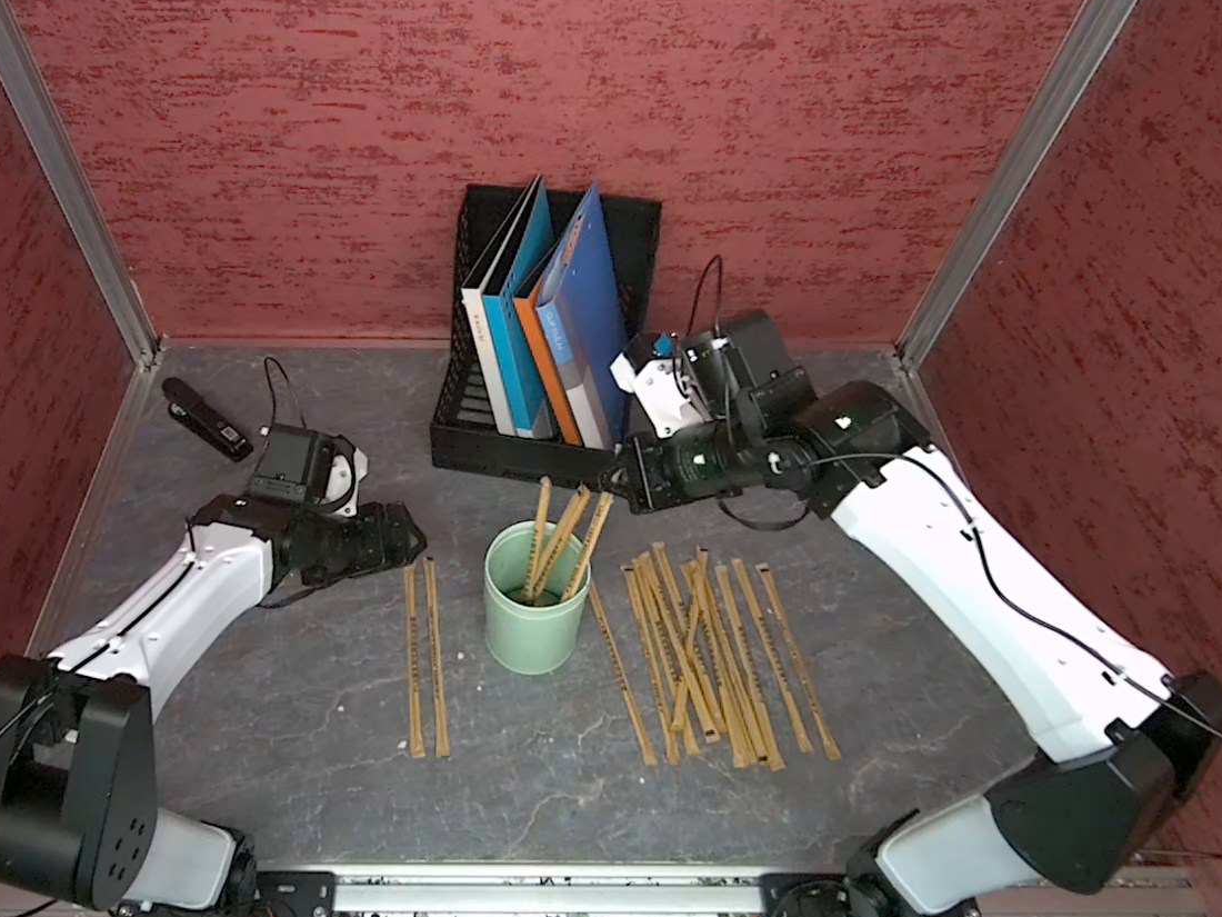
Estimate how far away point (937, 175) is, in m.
1.04
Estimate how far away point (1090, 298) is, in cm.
91.0
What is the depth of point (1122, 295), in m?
0.87
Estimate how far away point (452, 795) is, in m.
0.83
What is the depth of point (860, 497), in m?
0.49
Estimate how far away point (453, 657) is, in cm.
92.2
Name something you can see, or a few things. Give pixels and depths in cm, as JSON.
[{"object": "paper wrapped straw left side", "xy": [442, 749], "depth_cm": 85.5}, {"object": "paper wrapped straw eleventh", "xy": [710, 730], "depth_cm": 85.0}, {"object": "teal book", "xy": [516, 335], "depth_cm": 89.6}, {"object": "black stapler", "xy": [184, 402], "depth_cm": 111.0}, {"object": "orange book", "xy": [527, 306], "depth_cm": 86.7}]
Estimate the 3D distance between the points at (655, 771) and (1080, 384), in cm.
65.3
